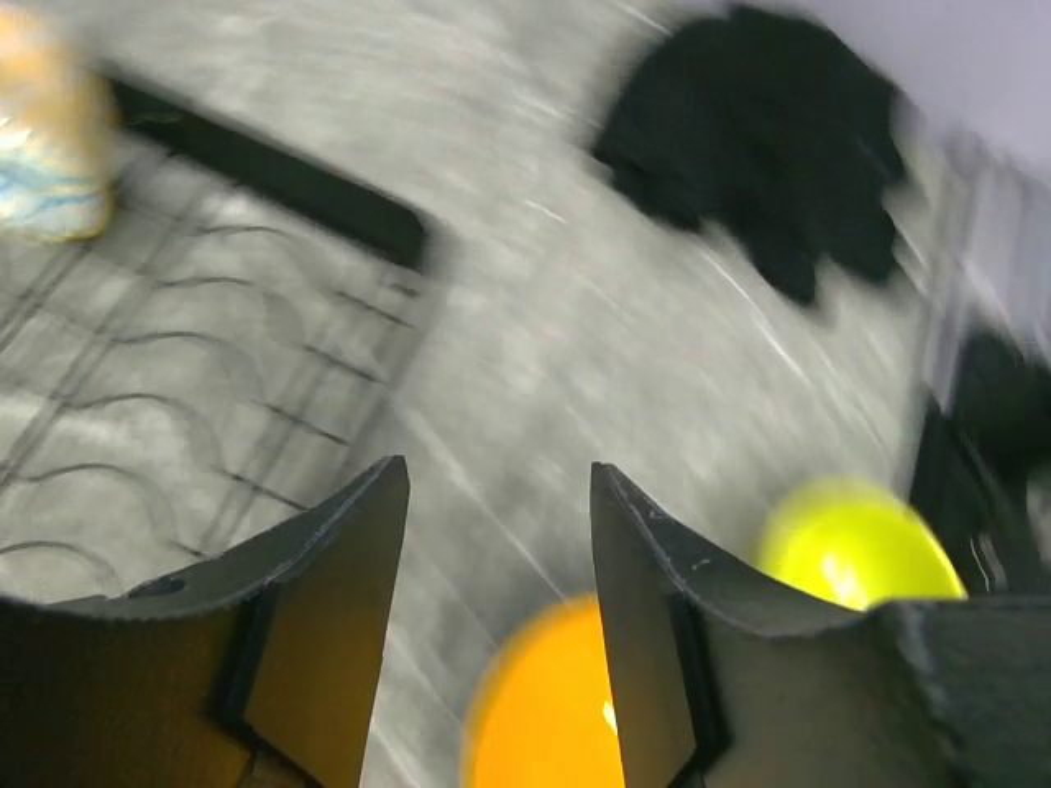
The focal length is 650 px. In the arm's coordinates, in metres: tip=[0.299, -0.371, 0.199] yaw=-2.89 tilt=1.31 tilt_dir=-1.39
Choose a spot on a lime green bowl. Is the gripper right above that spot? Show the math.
Lime green bowl: at (844, 542)
Spot straight below the gripper: (426, 584)
Offset right in the image ≈ 0.214 m
Offset up in the image ≈ 0.026 m
Image right, in the arm's axes = (cos(yaw), sin(yaw)) = (cos(-2.89), sin(-2.89)) = (-0.969, -0.249)
Image up, in the arm's axes = (-sin(yaw), cos(yaw)) = (0.249, -0.969)
Move = offset right × image right + offset up × image up = 0.214 × (-0.969, -0.249) + 0.026 × (0.249, -0.969) = (-0.201, -0.078) m
Target = tip + move = (0.299, -0.371) + (-0.201, -0.078) = (0.098, -0.449) m
Distance to move = √((-0.201)² + (-0.078)²) = 0.216 m
Lined up (within 0.02 m)? 0.216 ≥ 0.02, so no
